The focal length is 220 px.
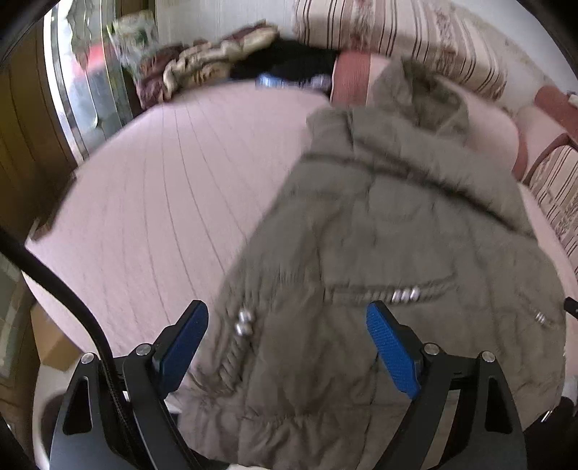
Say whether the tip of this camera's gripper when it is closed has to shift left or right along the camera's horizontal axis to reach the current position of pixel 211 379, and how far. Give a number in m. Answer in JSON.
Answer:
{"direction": "left", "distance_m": 0.049}

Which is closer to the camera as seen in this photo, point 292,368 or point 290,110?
point 292,368

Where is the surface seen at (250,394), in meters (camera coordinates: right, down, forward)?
(-0.023, 0.093, 0.111)

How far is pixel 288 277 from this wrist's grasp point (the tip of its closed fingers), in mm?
41

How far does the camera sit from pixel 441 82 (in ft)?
1.255

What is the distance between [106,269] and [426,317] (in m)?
0.319

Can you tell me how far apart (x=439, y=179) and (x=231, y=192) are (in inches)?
11.65

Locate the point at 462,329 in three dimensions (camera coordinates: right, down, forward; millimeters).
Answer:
(150, 76, 137)

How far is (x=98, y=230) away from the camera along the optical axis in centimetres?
21.6

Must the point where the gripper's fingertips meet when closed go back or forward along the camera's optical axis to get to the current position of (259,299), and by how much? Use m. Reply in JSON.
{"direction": "forward", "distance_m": 0.025}

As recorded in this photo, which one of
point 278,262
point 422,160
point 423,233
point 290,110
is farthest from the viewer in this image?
point 290,110

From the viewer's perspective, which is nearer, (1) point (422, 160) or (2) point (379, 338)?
(2) point (379, 338)

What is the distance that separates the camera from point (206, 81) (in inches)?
22.06

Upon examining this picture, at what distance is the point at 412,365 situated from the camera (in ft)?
0.199

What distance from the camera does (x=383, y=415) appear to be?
0.355 ft

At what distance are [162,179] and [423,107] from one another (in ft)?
2.020

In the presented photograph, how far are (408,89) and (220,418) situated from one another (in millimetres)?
608

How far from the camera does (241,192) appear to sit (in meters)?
0.271

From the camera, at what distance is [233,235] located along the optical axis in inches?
8.88

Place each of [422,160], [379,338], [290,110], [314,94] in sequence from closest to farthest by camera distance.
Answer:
1. [379,338]
2. [422,160]
3. [290,110]
4. [314,94]

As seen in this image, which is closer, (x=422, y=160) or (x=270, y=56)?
(x=422, y=160)

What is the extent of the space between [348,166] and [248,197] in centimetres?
13.5

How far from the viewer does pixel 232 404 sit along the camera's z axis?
10.7 centimetres

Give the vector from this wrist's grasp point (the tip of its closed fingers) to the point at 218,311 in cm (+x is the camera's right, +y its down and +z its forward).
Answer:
(-5.1, 1.6, 2.0)

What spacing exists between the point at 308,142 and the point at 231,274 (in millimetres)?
294

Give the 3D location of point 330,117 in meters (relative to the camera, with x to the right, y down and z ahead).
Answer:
(0.071, -0.207, 0.325)

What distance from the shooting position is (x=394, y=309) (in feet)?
0.525
